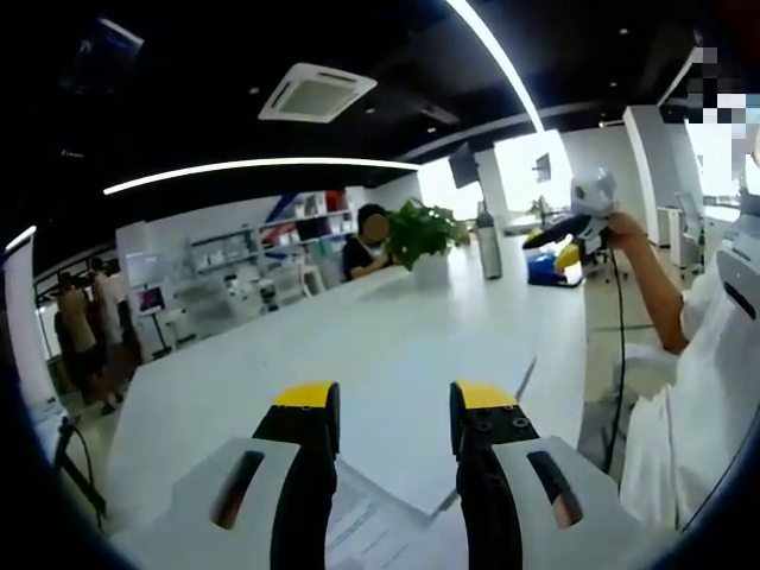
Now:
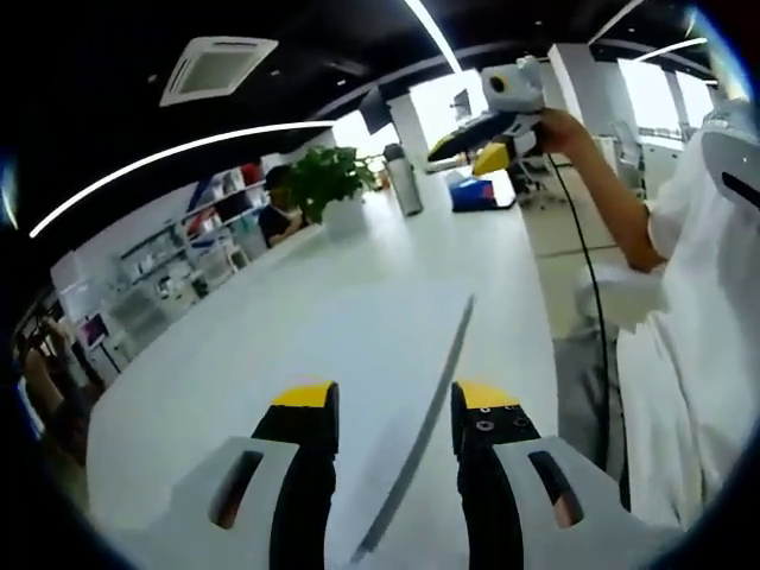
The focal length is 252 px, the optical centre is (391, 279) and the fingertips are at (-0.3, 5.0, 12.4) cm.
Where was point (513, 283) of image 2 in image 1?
[565, 353]
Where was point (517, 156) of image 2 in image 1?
[585, 253]
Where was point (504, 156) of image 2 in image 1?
[576, 255]
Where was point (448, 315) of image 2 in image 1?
[514, 370]
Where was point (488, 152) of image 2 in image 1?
[565, 252]
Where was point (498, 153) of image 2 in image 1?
[572, 253]
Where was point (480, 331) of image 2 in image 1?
[532, 392]
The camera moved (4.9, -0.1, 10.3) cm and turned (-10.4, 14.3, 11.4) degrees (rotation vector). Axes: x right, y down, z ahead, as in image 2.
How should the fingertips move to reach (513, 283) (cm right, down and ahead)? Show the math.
Match in image 1: (565, 353)
Lens distortion: too large to triangulate
Depth by eye ≈ 29.0 cm
Right of the camera ≈ 15.3 cm
Down from the camera ≈ 0.5 cm
From the fingertips = (right, down, depth) − fingertips = (15.3, 0.5, 29.0) − (-0.3, 5.0, 12.4) = (15.6, -4.5, 16.6) cm
Between the fingers? no
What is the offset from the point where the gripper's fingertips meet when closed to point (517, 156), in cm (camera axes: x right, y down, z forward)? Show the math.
Match in image 1: (585, 253)
Lens distortion: too large to triangulate
Depth by eye ≈ 23.1 cm
Right of the camera ≈ 14.0 cm
Down from the camera ≈ -13.7 cm
From the fingertips = (right, down, depth) − fingertips = (14.0, -13.7, 23.1) − (-0.3, 5.0, 12.4) = (14.3, -18.7, 10.7) cm
Between the fingers? no
